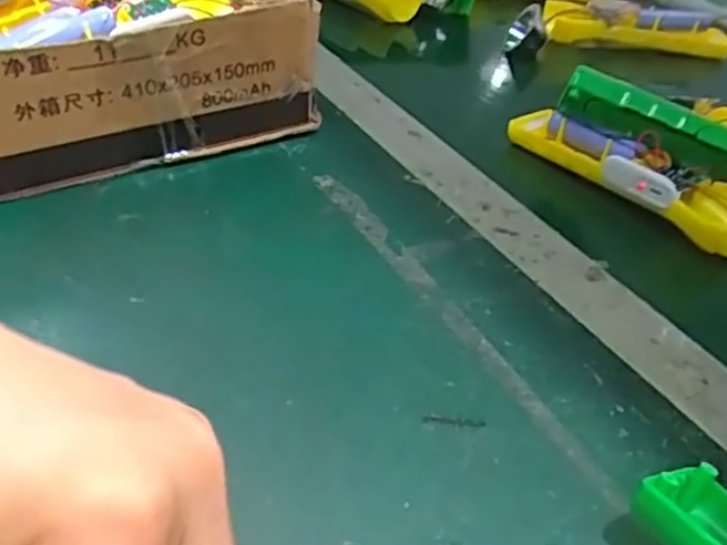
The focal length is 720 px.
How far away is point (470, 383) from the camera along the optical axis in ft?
1.016

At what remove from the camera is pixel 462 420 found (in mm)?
293

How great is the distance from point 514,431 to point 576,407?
0.106ft

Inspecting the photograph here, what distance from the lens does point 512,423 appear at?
295 mm

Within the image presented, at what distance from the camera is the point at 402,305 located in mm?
347

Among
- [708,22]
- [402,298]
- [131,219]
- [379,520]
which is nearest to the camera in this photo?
[379,520]

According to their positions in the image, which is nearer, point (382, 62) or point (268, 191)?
point (268, 191)

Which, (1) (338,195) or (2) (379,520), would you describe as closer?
(2) (379,520)

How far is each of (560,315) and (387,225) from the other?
0.343ft

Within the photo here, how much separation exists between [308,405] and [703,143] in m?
0.295

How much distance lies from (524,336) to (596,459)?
0.071m

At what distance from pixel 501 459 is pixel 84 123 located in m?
0.272

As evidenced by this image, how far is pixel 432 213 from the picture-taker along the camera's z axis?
0.405m

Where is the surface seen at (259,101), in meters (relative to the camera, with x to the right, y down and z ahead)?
(-0.062, -0.103, 0.433)

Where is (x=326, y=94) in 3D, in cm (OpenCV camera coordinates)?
(-2.6, -12.6, 51.1)

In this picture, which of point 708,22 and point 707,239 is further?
point 708,22

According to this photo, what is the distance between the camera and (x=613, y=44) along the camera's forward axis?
2.190ft

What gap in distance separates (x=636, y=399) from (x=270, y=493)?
16.1cm

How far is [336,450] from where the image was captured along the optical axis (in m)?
0.277

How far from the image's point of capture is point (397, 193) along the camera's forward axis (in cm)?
41.9

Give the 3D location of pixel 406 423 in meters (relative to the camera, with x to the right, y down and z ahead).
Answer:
(0.017, 0.061, 0.290)

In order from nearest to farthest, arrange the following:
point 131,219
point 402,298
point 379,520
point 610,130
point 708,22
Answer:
point 379,520
point 402,298
point 131,219
point 610,130
point 708,22

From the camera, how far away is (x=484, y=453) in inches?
11.13
